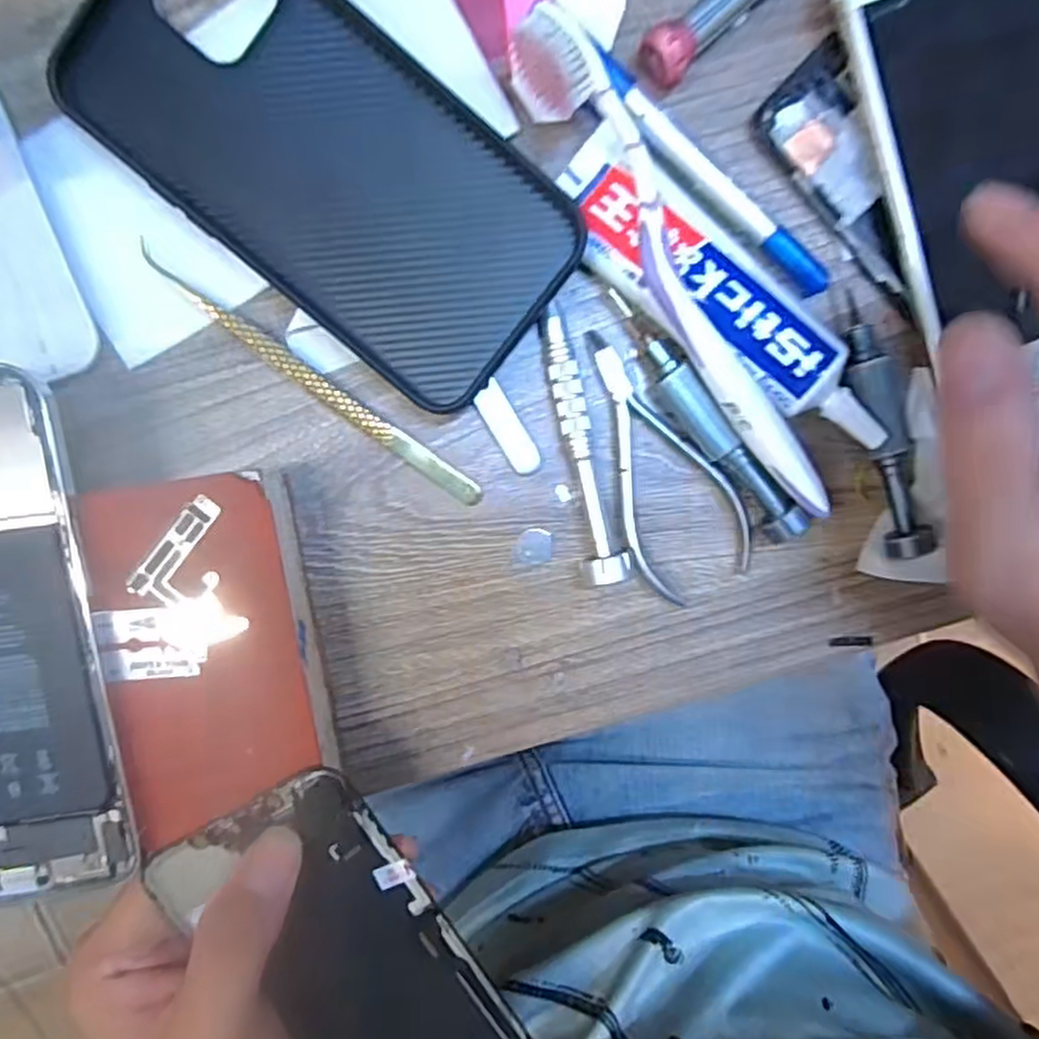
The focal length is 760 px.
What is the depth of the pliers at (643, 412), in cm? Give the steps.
Opposite edges: (591, 332), (740, 571)
Actual size across the line of sight ≈ 10.2 cm
Size in the image = √((740 - 591)² + (571 - 332)²) = 282 px
Distance from the camera = focal length · actual size / size in the image = 760 · 10.2 / 282 = 27.5 cm
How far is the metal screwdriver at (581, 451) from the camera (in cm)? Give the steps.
Opposite edges: (546, 311), (615, 585)
Actual size across the line of sight ≈ 10.0 cm
Size in the image = √((615 - 546)² + (585 - 311)²) = 283 px
Distance from the camera = focal length · actual size / size in the image = 760 · 10.0 / 283 = 26.9 cm
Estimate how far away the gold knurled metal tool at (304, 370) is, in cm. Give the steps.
Opposite edges: (142, 256), (480, 501)
Actual size across the line of sight ≈ 14.3 cm
Size in the image = √((480 - 142)² + (501 - 256)²) = 417 px
Distance from the camera = focal length · actual size / size in the image = 760 · 14.3 / 417 = 26.1 cm
